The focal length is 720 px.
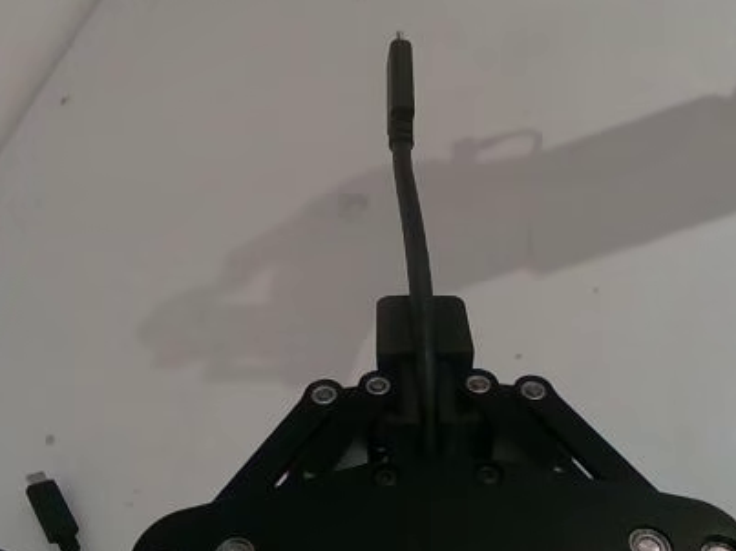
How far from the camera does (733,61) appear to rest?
33.3 cm

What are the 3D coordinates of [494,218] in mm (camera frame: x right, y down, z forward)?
(59, -27, 332)

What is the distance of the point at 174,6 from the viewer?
560 mm

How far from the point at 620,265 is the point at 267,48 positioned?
0.298 m

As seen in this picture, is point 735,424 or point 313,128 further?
point 313,128

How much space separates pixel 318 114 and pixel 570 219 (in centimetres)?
17.7

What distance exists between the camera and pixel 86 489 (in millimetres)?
332

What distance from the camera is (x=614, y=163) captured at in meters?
0.325

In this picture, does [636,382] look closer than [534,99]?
Yes

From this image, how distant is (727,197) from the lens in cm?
29.4

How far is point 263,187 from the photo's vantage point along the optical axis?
1.334ft

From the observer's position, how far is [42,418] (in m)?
0.364

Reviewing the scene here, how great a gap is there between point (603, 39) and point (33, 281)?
35.0 cm

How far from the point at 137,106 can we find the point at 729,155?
37.4 cm

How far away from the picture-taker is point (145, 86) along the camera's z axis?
50.6 cm

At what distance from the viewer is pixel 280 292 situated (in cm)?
35.9

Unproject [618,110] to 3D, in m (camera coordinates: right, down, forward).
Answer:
(0.122, -0.081, 0.342)

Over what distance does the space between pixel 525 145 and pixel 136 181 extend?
0.243m

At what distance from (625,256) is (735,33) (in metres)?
0.143

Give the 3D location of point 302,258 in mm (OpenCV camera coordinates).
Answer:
(-33, -9, 366)

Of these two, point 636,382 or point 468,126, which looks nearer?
point 636,382
